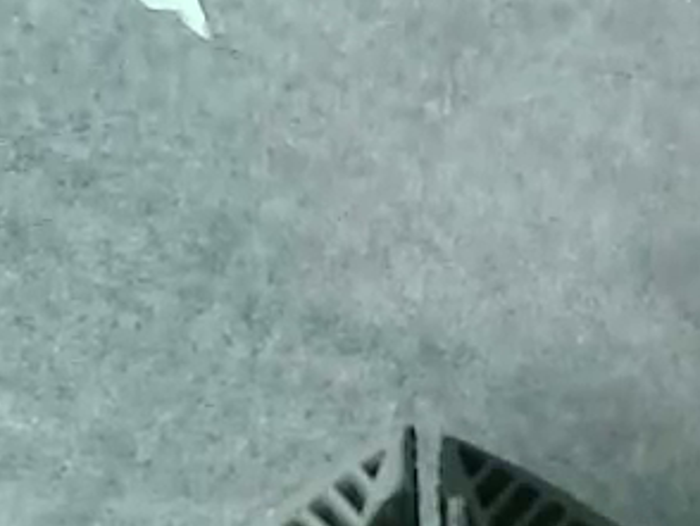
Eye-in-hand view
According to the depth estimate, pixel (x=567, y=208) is 7.9 inches from the camera.
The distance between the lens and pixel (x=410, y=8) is 8.3 inches.
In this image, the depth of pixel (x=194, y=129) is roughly 7.9 inches.
